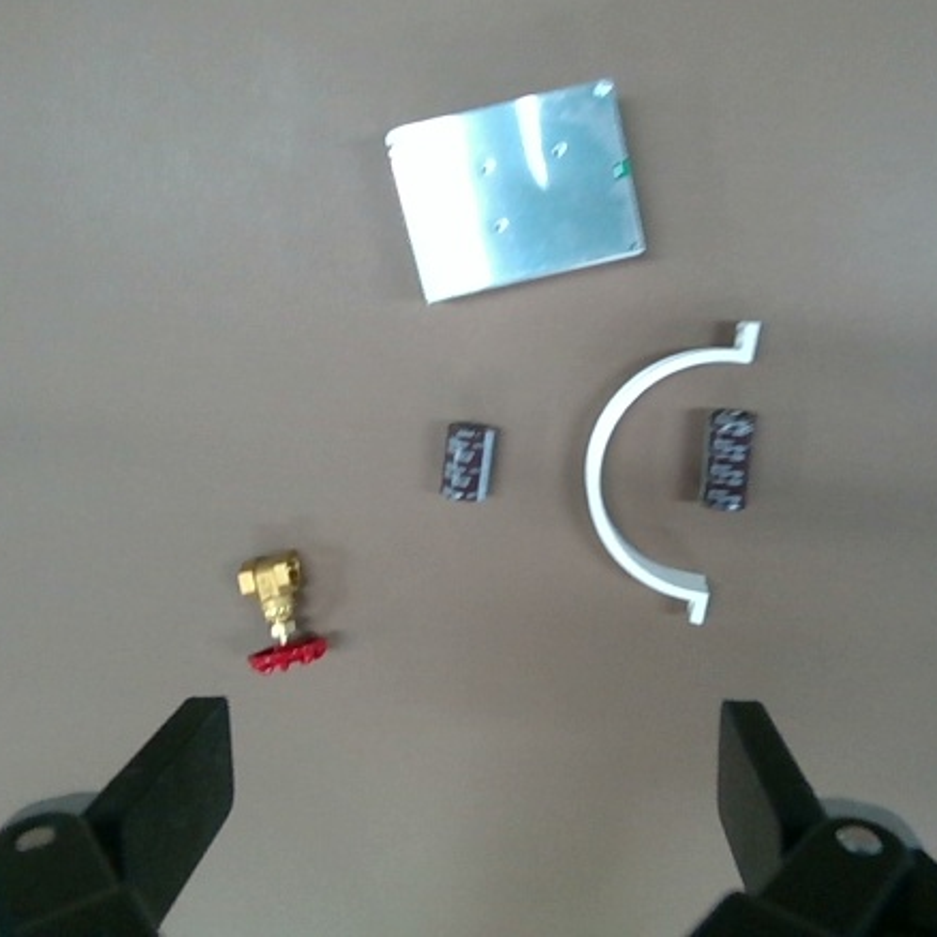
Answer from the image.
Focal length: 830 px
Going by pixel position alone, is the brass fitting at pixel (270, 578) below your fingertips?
No.
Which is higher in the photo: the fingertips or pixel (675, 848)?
The fingertips are higher in the photo.
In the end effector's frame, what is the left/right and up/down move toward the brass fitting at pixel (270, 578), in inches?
You'd move 6.2 inches left and 2.6 inches down.
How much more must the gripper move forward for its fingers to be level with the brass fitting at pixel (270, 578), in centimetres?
Still 37.5 centimetres.
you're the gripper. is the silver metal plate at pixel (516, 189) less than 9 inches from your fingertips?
no
